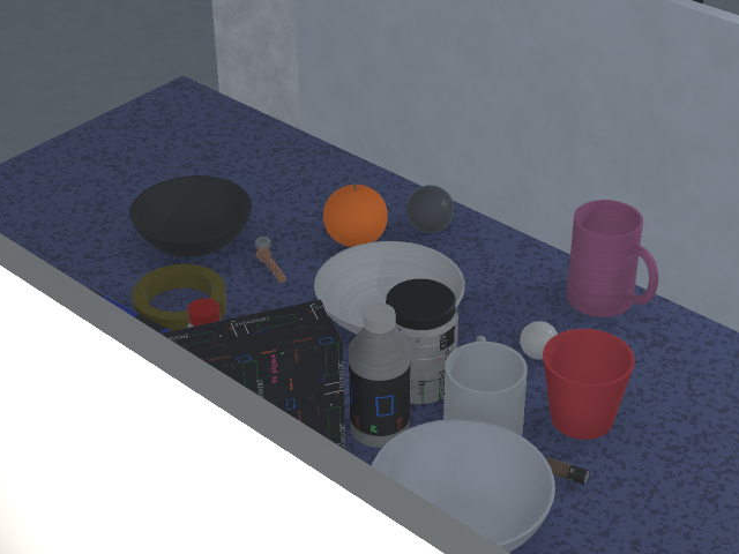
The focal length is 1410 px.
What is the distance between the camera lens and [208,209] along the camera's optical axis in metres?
1.699

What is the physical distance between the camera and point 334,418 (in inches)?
52.31

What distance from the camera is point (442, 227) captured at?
165.8 centimetres

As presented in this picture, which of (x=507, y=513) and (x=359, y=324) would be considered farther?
(x=359, y=324)

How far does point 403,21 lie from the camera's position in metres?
2.004

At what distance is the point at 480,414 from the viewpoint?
1.336 m

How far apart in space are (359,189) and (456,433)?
1.310ft

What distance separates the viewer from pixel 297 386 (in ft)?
4.234

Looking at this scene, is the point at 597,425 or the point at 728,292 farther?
the point at 728,292

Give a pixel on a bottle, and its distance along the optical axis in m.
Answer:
[379,379], 1.326 m

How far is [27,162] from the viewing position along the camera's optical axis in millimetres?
1819

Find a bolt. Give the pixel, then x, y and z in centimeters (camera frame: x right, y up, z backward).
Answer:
(270, 263), at (-11.3, 1.5, -160.9)

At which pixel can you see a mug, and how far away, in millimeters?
[607, 259], 1497 millimeters

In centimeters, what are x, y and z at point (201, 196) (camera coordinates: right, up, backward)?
(-20.4, 9.7, -170.2)

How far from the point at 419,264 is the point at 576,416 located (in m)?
0.302

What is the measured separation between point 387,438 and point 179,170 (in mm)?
580

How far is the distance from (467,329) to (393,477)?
0.892 feet

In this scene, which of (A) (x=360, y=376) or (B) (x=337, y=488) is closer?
(B) (x=337, y=488)

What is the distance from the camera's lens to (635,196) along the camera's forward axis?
1858 millimetres

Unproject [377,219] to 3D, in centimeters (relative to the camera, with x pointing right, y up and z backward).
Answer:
(0.9, 6.6, -161.9)
